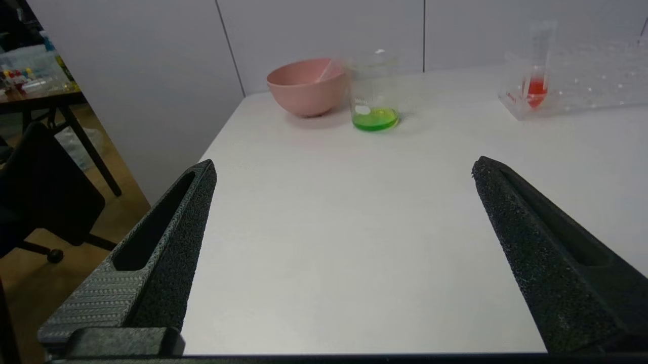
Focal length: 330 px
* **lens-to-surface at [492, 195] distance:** 11.0 centimetres
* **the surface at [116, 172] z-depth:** 201.9 centimetres
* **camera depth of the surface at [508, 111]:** 48.3 centimetres
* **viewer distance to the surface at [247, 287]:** 30.7 centimetres
